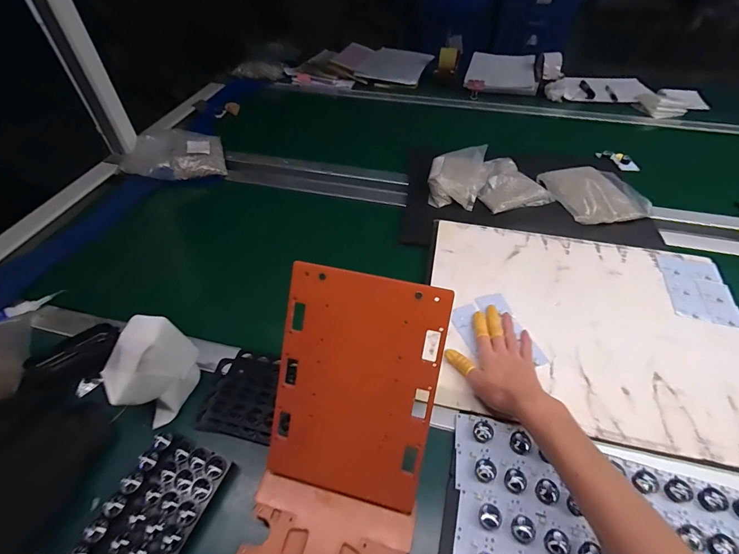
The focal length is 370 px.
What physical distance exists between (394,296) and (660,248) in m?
0.62

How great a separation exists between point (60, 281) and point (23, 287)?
5.5 cm

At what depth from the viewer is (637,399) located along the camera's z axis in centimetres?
50.8

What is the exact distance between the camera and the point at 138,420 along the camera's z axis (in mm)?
487

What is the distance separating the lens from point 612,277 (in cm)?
63.3

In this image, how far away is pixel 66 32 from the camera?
29.02 inches

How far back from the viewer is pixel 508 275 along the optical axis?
2.119ft

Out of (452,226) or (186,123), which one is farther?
(186,123)

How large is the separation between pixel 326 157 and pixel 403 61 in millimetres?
449

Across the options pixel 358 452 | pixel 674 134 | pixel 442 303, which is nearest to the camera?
pixel 442 303

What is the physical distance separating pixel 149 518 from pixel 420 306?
0.37m

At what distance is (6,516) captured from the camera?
414 millimetres

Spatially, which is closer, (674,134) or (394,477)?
(394,477)

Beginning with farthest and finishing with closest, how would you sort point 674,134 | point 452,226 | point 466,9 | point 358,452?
point 466,9 > point 674,134 > point 452,226 > point 358,452

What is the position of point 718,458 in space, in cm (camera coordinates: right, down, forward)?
(41.5, 21.5, 45.8)

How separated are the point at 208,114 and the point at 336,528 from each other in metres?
1.06

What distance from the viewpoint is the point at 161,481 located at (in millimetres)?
425

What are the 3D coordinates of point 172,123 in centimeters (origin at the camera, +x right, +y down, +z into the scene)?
(-56.3, -44.1, 103.8)

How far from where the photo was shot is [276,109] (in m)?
1.07

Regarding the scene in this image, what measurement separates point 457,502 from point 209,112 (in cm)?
109.9

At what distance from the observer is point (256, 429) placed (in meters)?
0.49

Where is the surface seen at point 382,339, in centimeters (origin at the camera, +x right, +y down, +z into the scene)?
(1.3, 6.1, 37.0)

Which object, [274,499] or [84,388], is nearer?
[274,499]
